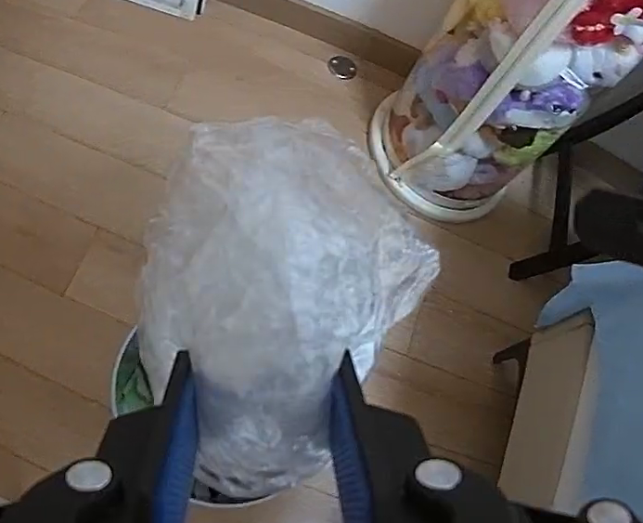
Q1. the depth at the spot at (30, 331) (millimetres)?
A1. approximately 737 mm

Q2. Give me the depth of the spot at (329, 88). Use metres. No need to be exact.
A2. approximately 1.03 m

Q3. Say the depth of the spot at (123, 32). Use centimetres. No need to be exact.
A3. approximately 96 cm

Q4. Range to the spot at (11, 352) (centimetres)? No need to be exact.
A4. approximately 72 cm

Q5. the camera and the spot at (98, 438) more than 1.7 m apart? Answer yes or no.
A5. no

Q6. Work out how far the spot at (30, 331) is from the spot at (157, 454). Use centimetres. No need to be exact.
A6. approximately 77 cm

